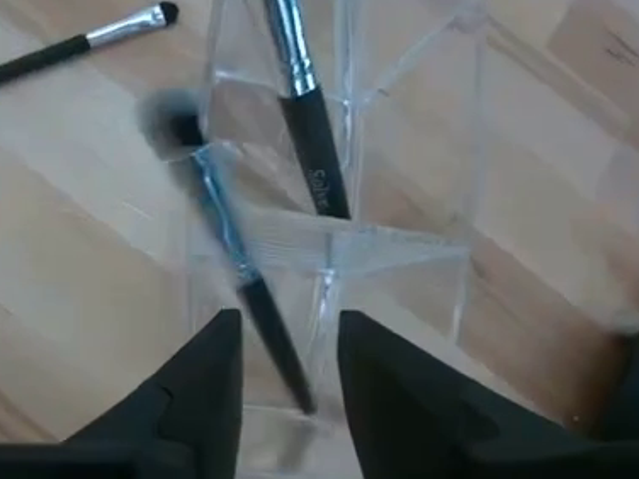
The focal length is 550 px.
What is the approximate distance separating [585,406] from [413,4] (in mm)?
174

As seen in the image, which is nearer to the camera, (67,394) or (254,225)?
(67,394)

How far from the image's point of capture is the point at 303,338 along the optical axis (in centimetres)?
20.2

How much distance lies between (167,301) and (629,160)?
0.663 ft

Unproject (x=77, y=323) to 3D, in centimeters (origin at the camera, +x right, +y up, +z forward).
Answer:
(-8.3, -2.9, 17.9)

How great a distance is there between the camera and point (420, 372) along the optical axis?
79 mm

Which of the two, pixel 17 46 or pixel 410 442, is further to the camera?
pixel 17 46

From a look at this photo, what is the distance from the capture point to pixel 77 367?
6.99 inches

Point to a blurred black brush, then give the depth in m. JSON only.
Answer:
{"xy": [237, 265], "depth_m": 0.198}

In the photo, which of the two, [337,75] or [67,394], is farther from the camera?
[337,75]

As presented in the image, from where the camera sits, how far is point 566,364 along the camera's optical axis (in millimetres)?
232

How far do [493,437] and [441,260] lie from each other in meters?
0.162

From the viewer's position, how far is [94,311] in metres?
0.182

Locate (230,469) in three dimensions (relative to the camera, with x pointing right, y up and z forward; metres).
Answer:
(-0.013, -0.034, 0.080)

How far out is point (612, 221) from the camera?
247 millimetres

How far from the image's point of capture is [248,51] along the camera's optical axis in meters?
0.210

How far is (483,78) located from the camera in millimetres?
238

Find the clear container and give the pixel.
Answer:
[390,248]
